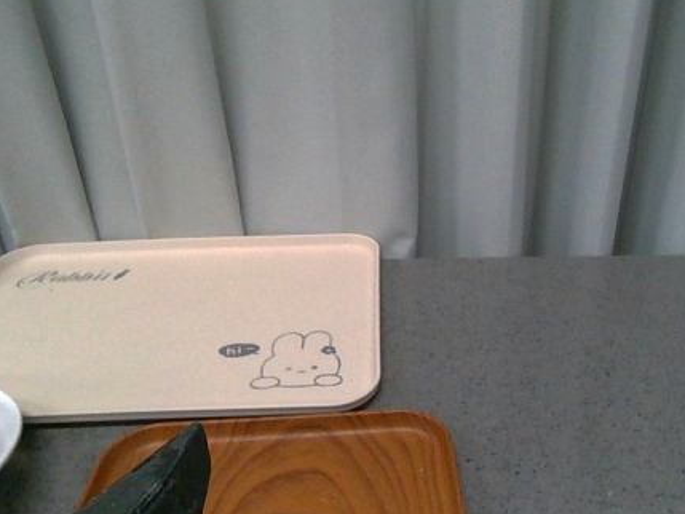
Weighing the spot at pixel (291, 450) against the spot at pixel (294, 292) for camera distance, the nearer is the spot at pixel (291, 450).
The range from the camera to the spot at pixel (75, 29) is 59.1 cm.
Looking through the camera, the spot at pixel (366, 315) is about 55.2 cm away.
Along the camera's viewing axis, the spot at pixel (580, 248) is 65.5 cm out.
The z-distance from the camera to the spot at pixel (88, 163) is 65.4 cm.
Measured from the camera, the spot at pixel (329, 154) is 62.3 cm away.
